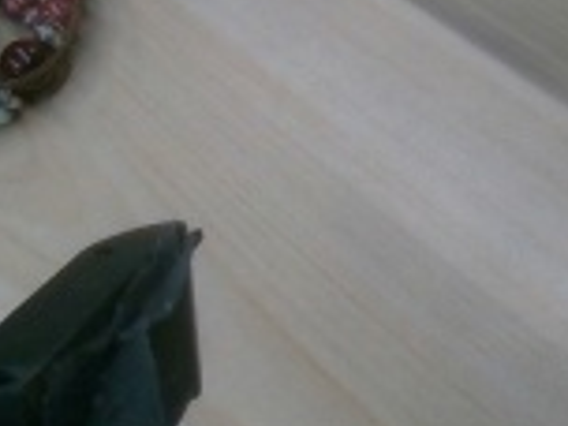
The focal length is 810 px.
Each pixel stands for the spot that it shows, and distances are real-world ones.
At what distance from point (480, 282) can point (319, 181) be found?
36 mm

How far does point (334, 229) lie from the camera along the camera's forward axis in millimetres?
149

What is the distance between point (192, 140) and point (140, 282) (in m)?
0.082

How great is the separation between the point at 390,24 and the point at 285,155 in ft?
0.114

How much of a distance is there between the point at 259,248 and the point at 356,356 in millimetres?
28

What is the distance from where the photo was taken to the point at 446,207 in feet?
0.475

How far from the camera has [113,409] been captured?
3.07 inches

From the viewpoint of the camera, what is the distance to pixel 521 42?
154mm

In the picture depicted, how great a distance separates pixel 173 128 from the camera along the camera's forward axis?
0.167 m

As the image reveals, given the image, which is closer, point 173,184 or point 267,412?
point 267,412

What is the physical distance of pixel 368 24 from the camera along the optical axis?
164 mm

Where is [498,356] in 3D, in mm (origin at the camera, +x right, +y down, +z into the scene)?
(36, 24, 132)

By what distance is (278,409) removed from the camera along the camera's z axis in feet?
0.455

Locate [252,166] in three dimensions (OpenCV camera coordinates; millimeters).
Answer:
(-5, -9, 158)

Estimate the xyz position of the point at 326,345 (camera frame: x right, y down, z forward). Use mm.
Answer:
(8, 23, 141)

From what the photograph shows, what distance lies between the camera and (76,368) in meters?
0.072

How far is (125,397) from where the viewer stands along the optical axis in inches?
3.15

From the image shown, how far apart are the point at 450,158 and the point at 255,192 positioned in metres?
0.037

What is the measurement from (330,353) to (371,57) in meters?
0.059
